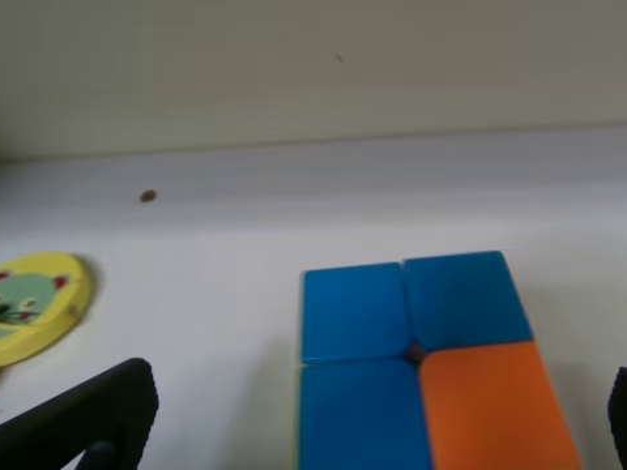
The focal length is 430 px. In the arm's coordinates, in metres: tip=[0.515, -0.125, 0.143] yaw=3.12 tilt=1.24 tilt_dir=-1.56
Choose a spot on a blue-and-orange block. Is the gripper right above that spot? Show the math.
Blue-and-orange block: at (421, 359)
Going straight down, the gripper lands at: (361, 390)
Offset right in the image ≈ 0.014 m
Offset up in the image ≈ 0.004 m
Image right, in the arm's axes = (cos(yaw), sin(yaw)) = (cos(3.12), sin(3.12)) = (-1.000, 0.022)
Image up, in the arm's axes = (-sin(yaw), cos(yaw)) = (-0.022, -1.000)
Move = offset right × image right + offset up × image up = 0.014 × (-1.000, 0.022) + 0.004 × (-0.022, -1.000) = (-0.014, -0.004) m
Target = tip + move = (0.515, -0.125) + (-0.014, -0.004) = (0.501, -0.129) m
Distance to move = √((-0.014)² + (-0.004)²) = 0.015 m
Lined up (within 0.02 m)? 0.015 < 0.02, so yes
